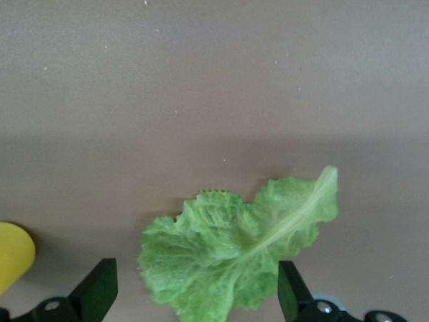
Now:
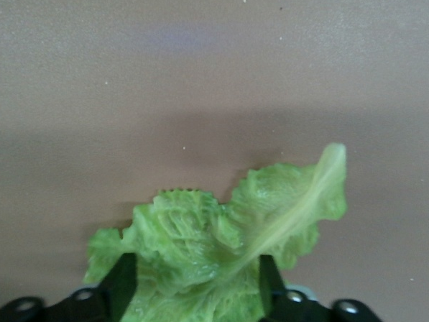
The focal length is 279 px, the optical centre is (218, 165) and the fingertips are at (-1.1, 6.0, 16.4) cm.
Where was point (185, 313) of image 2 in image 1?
[213, 282]
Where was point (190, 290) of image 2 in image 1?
[219, 263]
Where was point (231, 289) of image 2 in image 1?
[249, 267]
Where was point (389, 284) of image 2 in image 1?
[373, 279]
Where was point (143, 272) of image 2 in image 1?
[184, 251]
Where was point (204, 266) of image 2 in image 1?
[230, 247]
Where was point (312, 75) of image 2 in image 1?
[320, 115]
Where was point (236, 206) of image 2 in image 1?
[257, 205]
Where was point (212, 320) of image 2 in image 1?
[233, 290]
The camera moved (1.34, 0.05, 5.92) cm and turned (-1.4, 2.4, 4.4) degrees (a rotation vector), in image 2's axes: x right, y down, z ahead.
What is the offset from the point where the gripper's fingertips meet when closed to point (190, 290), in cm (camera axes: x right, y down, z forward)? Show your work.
In image 1: (219, 263)
Lens distortion: small
Without the rotation = (219, 263) rotated by (1.4, -2.4, -4.4) degrees = (215, 256)
Shift in y = 256 - 290 = -34 px
Pixels from centre = 256 - 165 = 91 px
Depth = (focal length · move down - pixels from centre · move ahead) / shift = (279 · 0.05 - 91 · 5.92) / (-34) = (13.95 - 538.72) / (-34) = -524.77 / (-34) = 15.4 cm
Right of the camera = (x - centre x) · depth / focal length = (190 - 218) · 15.4 / 279 = -1.5 cm
Down from the camera = (y - centre y) · depth / focal length = (290 - 165) · 15.4 / 279 = 6.9 cm
Offset = (right, down, depth) - fingertips = (-1.5, 6.9, 15.4) - (-1.1, 6.0, 16.4) = (-0.4, 0.9, -1.0) cm
Would closing now pinch that exact spot? yes
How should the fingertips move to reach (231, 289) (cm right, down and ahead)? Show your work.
In image 1: (249, 267)
Lens distortion: small
Without the rotation = (249, 267) rotated by (1.4, -2.4, -4.4) degrees = (244, 257)
Shift in y = 257 - 289 = -32 px
Pixels from centre = 257 - 165 = 92 px
Depth = (focal length · move down - pixels from centre · move ahead) / shift = (279 · 0.05 - 92 · 5.92) / (-32) = (13.95 - 544.64) / (-32) = -530.69 / (-32) = 16.6 cm
Right of the camera = (x - centre x) · depth / focal length = (231 - 218) · 16.6 / 279 = 0.8 cm
Down from the camera = (y - centre y) · depth / focal length = (289 - 165) · 16.6 / 279 = 7.4 cm
Offset = (right, down, depth) - fingertips = (0.8, 7.4, 16.6) - (-1.1, 6.0, 16.4) = (1.9, 1.4, 0.2) cm
Would closing now pinch that exact spot? maybe
